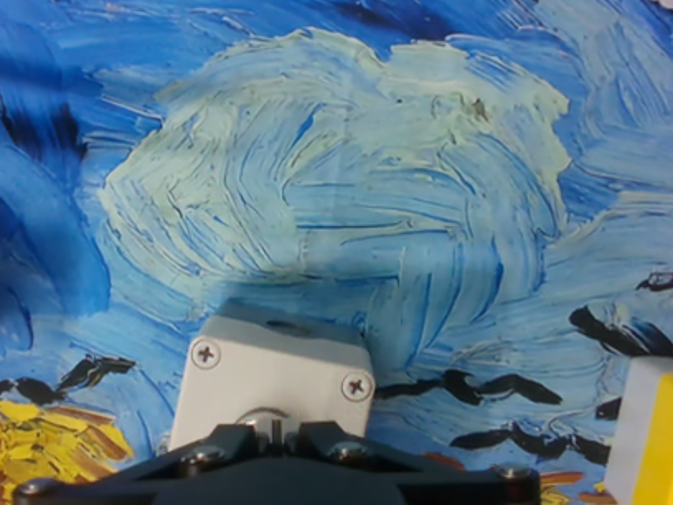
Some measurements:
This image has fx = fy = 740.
> Say the depth of pixel (400, 151). Measure in metres. Leave out the unit.
0.362
> which is deeper pixel (408, 436) or pixel (231, 382)
pixel (408, 436)
> Depth to pixel (231, 202), please. Measure in metres. Leave out the unit.
0.361
> For this image, determine the depth of pixel (14, 10). Measure in metres. Leave out the unit.
0.349
> What's the z-distance of pixel (205, 329) from the camera, in metres? Leave out the unit.
0.299
